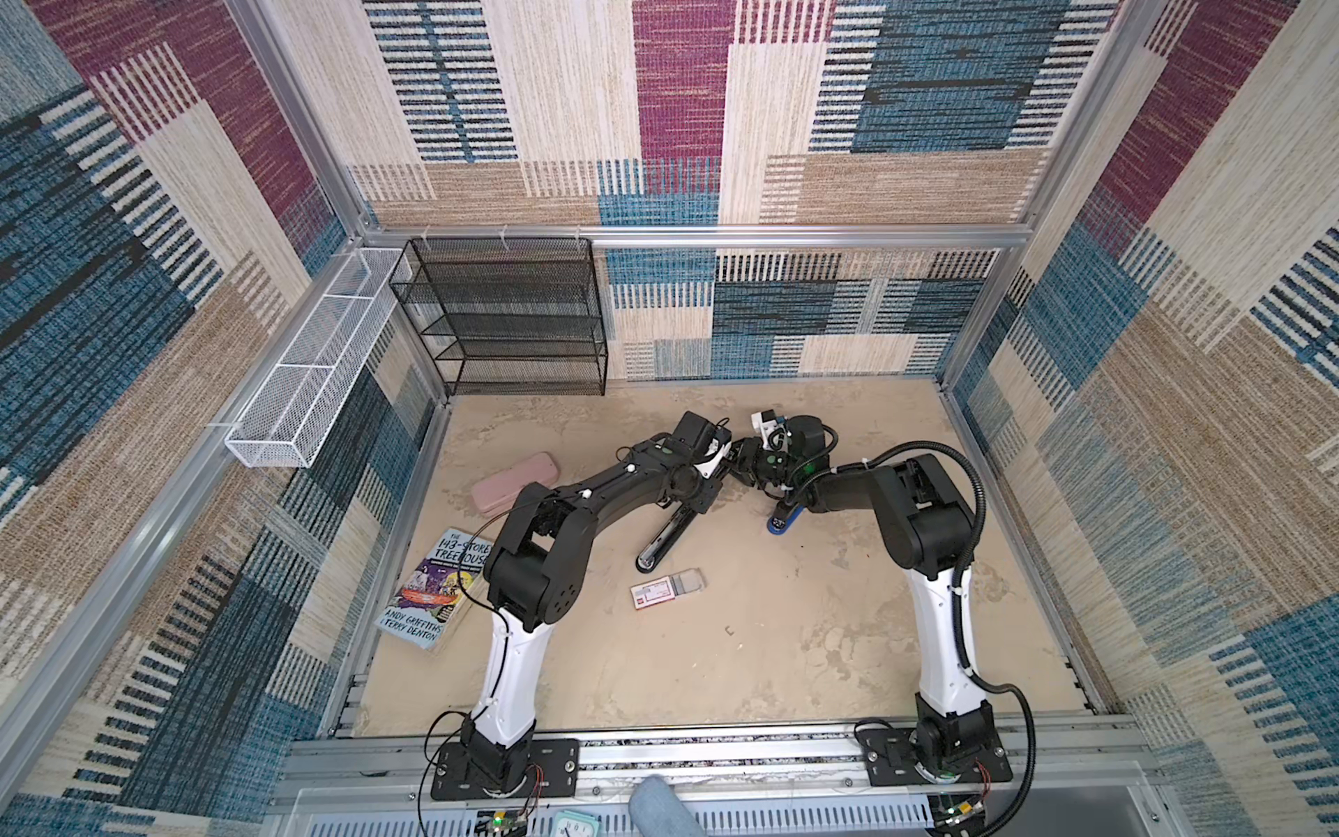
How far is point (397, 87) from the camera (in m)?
0.79
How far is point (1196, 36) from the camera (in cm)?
67.5
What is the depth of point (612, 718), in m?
0.79
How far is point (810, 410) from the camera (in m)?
1.21
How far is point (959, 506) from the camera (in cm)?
63.7
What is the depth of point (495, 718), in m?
0.62
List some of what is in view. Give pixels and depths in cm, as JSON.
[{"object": "red white staple box", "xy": [657, 591], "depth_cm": 90.5}, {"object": "teal electronics box", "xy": [572, 822], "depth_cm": 68.6}, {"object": "white wire basket", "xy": [290, 418], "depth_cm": 71.8}, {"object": "black mesh shelf rack", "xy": [498, 316], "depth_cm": 112.5}, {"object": "grey rounded object", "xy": [657, 810], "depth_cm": 68.8}]
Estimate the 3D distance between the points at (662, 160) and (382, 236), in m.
0.52
